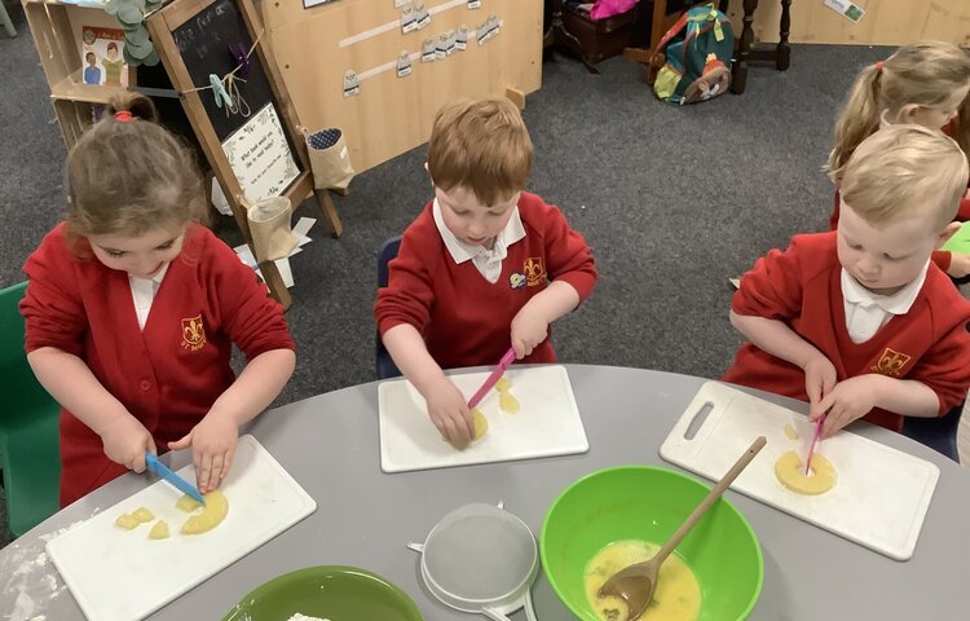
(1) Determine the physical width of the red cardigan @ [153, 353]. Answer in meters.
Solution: 0.36
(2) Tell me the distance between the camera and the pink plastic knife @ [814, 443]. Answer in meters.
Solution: 1.63
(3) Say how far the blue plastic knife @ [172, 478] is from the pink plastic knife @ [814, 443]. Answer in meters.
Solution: 0.85
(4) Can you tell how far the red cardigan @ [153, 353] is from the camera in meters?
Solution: 1.80
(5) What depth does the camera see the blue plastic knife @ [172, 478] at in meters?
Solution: 1.59
